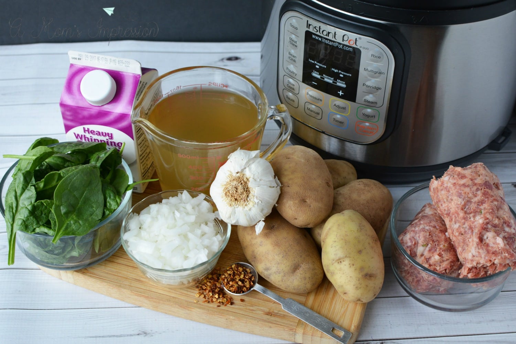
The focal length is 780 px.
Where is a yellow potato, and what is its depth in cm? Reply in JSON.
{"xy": [352, 256], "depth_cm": 74.4}
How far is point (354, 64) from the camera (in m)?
0.80
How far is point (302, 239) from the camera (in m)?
0.78
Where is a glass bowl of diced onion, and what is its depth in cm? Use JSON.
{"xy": [174, 237], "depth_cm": 77.2}
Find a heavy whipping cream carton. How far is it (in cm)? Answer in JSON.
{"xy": [108, 107], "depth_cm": 82.4}
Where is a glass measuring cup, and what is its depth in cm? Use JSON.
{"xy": [204, 143], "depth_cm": 78.1}
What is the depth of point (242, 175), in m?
0.76
